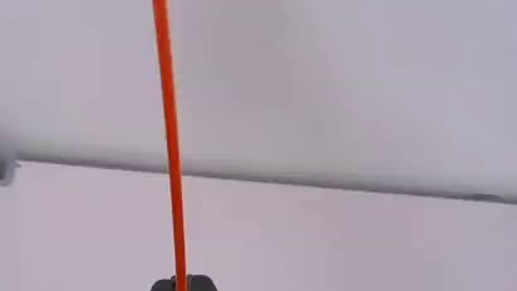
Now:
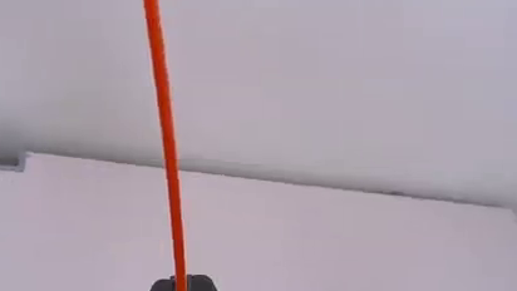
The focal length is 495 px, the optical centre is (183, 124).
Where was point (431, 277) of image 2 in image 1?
out of view
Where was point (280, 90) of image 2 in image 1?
[306, 87]
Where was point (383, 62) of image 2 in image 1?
[449, 47]
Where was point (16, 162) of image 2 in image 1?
[2, 176]
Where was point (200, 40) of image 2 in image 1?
[188, 36]
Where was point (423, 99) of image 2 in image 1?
[516, 90]
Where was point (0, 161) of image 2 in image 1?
out of view
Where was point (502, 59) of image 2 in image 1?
out of view
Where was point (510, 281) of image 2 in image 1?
out of view
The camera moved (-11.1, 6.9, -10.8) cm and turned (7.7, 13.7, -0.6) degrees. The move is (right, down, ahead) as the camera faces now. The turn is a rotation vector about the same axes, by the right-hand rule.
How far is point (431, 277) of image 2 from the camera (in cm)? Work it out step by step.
In image 1: out of view, so can't triangulate
Estimated depth ≈ 61.6 cm
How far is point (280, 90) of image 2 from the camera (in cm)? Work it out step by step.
In image 1: (306, 87)
Lens distortion: small
Without the rotation = (306, 87) rotated by (-7.7, -13.7, 0.6) degrees = (185, 155)
Disparity in x = 185 − 280 = -95 px
Pixels from centre = 185 − 183 = 2 px
Depth = (focal length × move right − pixels from centre × move ahead) ÷ disparity = (495 × (-11.1) − 2 × (-10.8)) ÷ (-95) = (-5494.5 − (-21.6)) ÷ (-95) = -5472.9 ÷ (-95) = 57.6 cm
